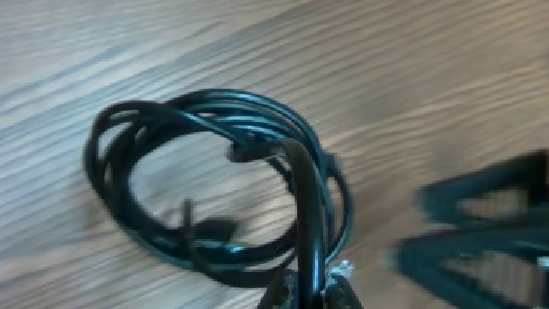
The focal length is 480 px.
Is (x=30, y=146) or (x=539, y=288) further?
(x=30, y=146)

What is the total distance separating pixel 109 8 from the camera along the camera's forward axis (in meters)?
0.362

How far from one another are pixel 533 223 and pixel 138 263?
10.16 inches

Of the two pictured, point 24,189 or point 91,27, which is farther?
point 91,27

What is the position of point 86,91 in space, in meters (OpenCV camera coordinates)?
(-0.131, -0.045, 0.349)

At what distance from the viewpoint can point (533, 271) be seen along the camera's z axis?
18.6cm

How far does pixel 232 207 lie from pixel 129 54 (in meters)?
0.137

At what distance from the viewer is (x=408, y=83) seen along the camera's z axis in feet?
1.467

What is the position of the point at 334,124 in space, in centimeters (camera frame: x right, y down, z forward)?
(5.2, -2.7, 41.3)

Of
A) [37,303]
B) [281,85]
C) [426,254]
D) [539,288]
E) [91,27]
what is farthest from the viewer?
[281,85]

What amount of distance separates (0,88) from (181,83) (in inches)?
4.63

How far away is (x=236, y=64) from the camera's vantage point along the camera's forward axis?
390mm

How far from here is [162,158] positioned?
1.178 feet

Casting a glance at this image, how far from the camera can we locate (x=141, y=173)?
353mm

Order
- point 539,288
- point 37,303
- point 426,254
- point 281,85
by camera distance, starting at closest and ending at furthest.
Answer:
point 539,288, point 426,254, point 37,303, point 281,85

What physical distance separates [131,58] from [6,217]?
133mm

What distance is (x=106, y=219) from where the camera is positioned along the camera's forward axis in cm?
34.2

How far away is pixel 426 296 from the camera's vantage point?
16.60 inches

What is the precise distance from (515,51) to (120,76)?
409 millimetres

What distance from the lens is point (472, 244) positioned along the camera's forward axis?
19.3 centimetres

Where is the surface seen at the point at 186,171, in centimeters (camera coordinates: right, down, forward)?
(-6.4, 1.2, 36.5)

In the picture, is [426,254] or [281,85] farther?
[281,85]

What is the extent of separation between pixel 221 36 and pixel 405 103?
0.180 meters
